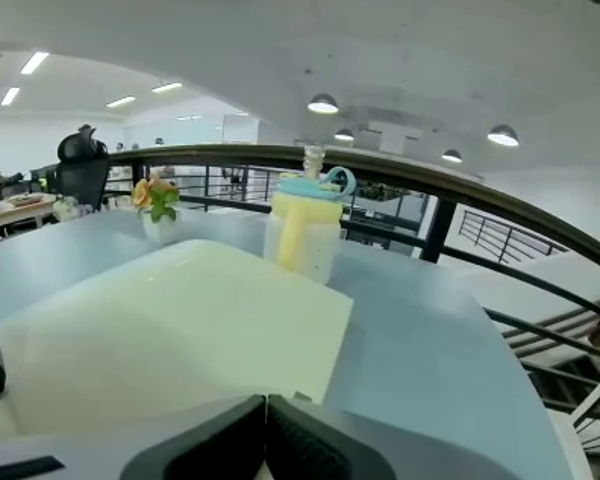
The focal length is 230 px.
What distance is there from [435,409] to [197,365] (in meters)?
0.225

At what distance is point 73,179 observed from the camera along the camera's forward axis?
0.905m

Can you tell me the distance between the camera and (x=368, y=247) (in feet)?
2.255

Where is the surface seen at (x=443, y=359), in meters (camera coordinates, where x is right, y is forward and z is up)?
(0.190, 0.248, -0.145)

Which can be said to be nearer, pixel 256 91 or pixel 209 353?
pixel 209 353

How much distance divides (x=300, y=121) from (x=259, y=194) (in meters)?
2.159

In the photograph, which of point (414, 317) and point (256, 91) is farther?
point (256, 91)

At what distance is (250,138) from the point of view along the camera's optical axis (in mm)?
5448

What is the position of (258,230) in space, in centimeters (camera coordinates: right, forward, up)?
(-11.7, 64.3, 2.7)

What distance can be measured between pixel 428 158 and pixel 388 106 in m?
1.753

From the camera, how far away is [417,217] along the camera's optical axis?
21.914ft

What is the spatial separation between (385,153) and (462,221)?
278.5cm

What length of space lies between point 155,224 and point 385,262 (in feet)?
1.792

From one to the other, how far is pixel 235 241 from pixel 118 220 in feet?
1.421

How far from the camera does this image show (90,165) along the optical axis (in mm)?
926

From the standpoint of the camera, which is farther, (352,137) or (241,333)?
(352,137)

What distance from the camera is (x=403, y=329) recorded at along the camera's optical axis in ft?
0.983

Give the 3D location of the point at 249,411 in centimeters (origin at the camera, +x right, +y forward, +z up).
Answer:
(-2.0, 7.6, -7.0)

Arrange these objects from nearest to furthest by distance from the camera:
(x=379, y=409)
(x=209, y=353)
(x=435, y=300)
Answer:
(x=209, y=353)
(x=379, y=409)
(x=435, y=300)

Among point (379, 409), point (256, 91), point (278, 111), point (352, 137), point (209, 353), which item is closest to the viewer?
point (209, 353)

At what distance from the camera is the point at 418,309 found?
36.6 centimetres

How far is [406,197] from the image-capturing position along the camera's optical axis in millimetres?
6843

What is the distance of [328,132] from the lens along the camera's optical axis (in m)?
6.303
